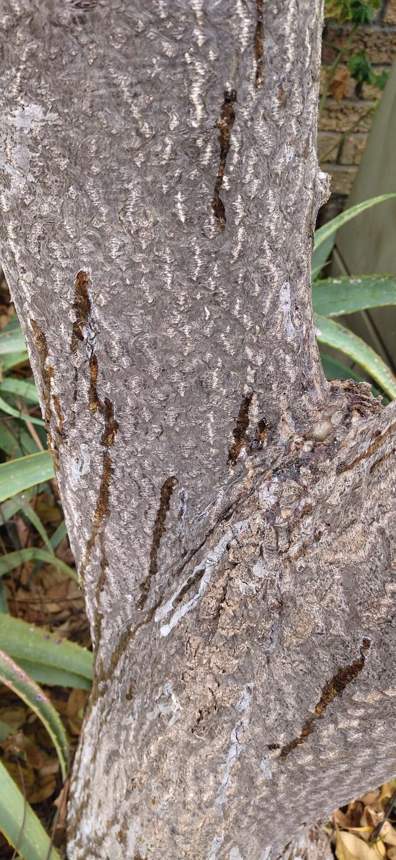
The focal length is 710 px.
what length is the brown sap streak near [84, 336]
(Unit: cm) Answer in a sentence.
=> In the real world, the longest dimension of the brown sap streak near [84, 336] is about 12.5 centimetres.
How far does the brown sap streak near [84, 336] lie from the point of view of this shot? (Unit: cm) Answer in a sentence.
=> The brown sap streak near [84, 336] is at a depth of 59.0 centimetres.
